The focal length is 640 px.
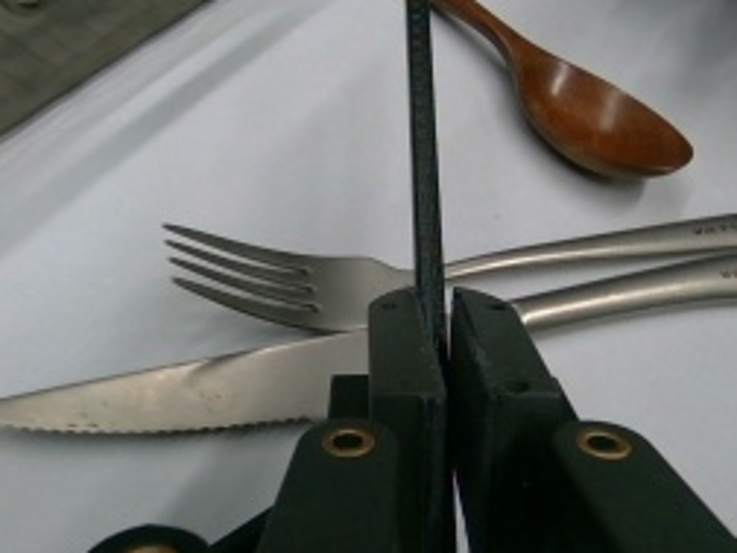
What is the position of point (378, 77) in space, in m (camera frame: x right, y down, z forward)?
(0.004, -0.068, 0.220)

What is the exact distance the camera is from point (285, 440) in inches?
5.45

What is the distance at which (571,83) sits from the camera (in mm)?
207

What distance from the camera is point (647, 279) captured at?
171 mm

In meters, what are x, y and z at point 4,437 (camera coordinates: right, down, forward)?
(-0.077, 0.034, 0.133)

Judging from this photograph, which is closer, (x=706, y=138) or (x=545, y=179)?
(x=545, y=179)

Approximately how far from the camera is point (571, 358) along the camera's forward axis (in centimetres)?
16.0

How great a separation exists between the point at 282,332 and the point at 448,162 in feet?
0.26

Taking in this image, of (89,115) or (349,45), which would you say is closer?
(89,115)

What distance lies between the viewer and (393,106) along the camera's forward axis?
21.2 cm

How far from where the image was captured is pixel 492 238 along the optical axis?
0.18 metres

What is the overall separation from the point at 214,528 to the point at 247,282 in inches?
2.14

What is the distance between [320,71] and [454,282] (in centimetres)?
9.5

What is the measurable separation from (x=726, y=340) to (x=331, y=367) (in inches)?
4.24

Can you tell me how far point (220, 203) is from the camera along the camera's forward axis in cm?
17.8

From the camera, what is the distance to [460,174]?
196 mm

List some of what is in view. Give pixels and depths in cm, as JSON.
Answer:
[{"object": "thin black chopstick", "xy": [422, 127], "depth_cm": 12.5}, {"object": "serrated knife", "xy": [168, 390], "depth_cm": 13.8}, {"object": "steel fork", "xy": [346, 273], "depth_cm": 16.5}]

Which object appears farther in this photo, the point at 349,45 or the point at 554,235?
the point at 349,45
